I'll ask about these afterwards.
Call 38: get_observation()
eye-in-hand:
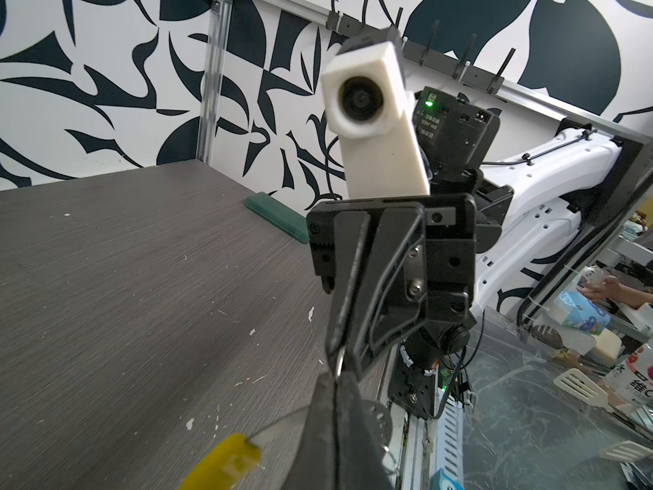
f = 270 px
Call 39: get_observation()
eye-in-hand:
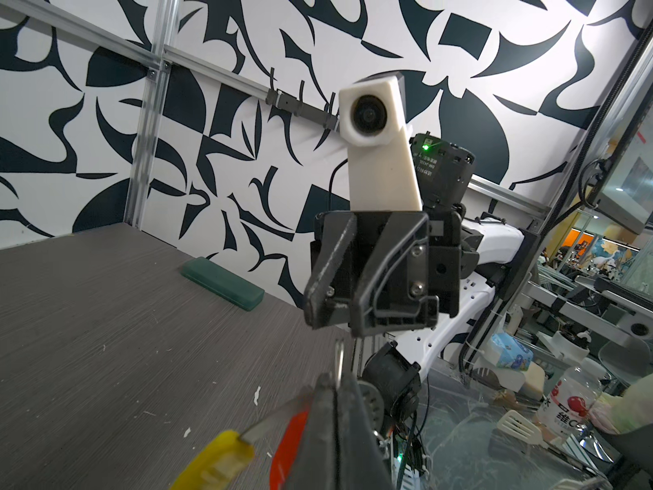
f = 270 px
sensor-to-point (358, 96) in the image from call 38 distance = 121 mm.
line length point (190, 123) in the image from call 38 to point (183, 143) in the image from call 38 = 58 mm.
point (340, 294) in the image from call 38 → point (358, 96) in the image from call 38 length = 83 mm.
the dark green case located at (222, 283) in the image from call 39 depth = 657 mm.
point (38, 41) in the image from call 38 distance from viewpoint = 464 mm.
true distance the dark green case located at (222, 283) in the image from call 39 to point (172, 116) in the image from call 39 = 457 mm.
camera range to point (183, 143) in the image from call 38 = 809 mm.
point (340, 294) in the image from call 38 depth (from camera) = 116 mm.
